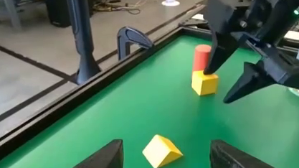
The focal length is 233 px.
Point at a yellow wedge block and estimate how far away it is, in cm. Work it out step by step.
Pixel: (160, 151)
Edge pixels: (150, 140), (169, 162)
Span in the image = √((169 − 150)² + (162 − 140)²) = 29 px
Actual span ≈ 3.5 cm
Depth = focal length × actual span ÷ span in the image = 233 × 3.5 ÷ 29 = 28.1 cm
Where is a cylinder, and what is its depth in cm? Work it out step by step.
Pixel: (203, 53)
Edge pixels: (198, 70), (203, 44)
Span in the image = √((203 − 198)² + (70 − 44)²) = 26 px
Actual span ≈ 4.3 cm
Depth = focal length × actual span ÷ span in the image = 233 × 4.3 ÷ 26 = 38.5 cm
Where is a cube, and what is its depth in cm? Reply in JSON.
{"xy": [204, 84], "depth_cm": 36.7}
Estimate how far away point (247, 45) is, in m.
0.50
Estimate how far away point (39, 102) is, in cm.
180.9
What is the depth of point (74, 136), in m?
0.31
